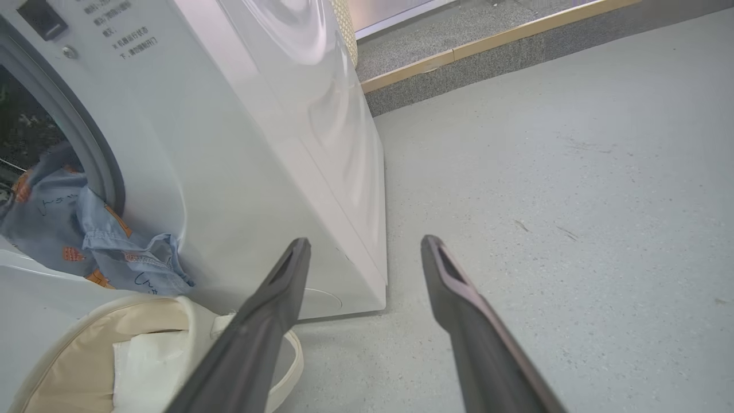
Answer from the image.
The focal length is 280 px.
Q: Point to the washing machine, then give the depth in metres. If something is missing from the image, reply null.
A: 258,144, 0.216 m
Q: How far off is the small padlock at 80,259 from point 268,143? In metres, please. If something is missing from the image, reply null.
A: null
